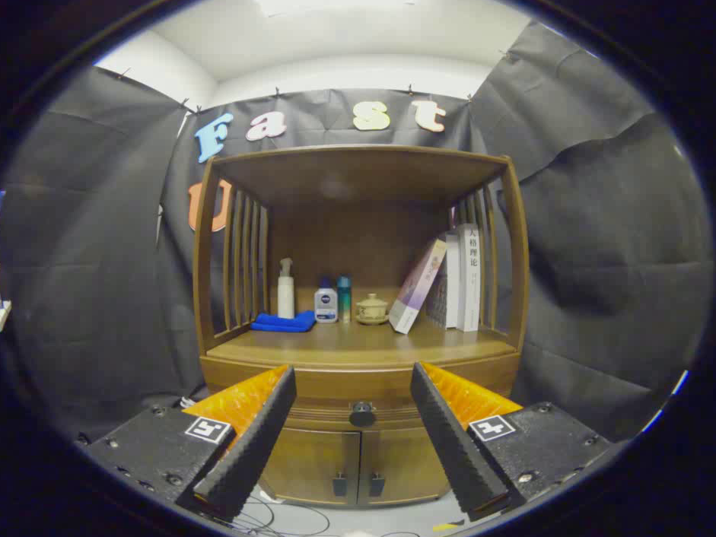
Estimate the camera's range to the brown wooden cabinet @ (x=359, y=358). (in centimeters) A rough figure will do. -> 39
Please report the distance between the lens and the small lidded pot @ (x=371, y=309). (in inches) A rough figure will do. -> 27
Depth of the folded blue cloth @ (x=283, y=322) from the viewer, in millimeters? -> 584
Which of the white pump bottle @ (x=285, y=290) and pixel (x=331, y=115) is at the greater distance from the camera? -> pixel (x=331, y=115)
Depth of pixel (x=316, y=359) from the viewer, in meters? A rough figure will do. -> 0.38
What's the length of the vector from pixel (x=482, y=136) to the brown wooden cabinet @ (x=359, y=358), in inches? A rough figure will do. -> 56
